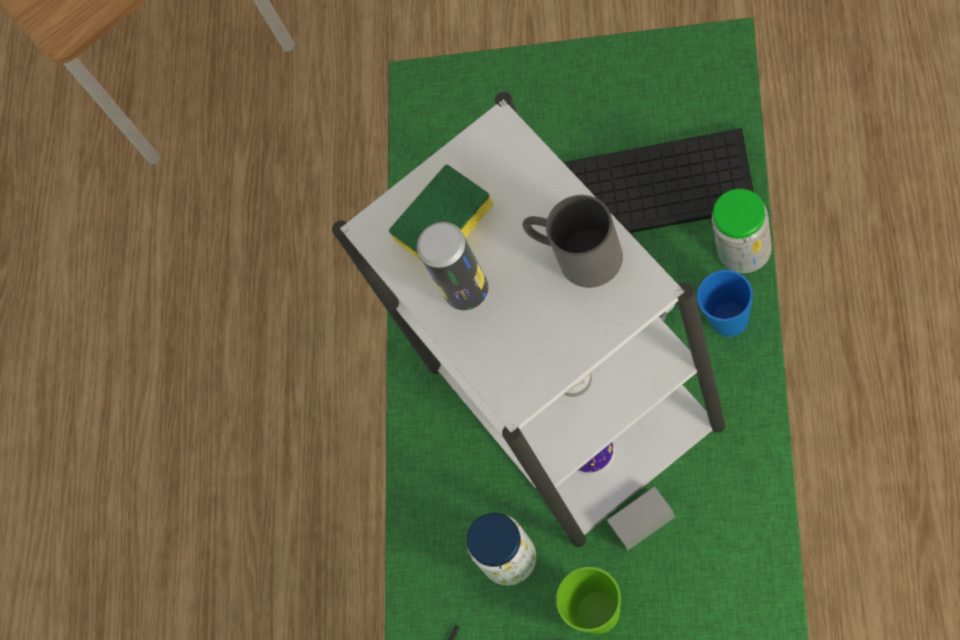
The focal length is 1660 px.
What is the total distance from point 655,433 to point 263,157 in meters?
1.497

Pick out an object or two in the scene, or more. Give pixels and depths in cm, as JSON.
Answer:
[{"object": "sponge", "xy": [442, 205], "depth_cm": 191.4}, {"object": "block", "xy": [641, 518], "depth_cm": 222.7}]

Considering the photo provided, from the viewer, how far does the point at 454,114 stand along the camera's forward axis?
2555 millimetres

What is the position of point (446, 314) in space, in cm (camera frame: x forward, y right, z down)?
(189.6, -3.8, -0.6)

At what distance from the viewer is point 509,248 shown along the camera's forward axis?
1910 mm

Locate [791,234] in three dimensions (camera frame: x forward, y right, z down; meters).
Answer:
(3.206, 0.601, -0.165)

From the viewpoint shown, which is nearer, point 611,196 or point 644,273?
point 644,273

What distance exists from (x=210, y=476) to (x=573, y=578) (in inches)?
50.25

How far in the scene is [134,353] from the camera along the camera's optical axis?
3.411m

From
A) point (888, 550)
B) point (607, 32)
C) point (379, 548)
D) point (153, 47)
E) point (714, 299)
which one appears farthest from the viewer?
point (153, 47)

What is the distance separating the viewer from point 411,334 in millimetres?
2261

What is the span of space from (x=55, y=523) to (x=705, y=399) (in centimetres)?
164.3

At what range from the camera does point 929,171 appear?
3195mm

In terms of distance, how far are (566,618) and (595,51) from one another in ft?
2.919

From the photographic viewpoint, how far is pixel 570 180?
1.925 meters

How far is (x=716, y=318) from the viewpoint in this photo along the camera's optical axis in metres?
2.250

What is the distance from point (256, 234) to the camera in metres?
3.453
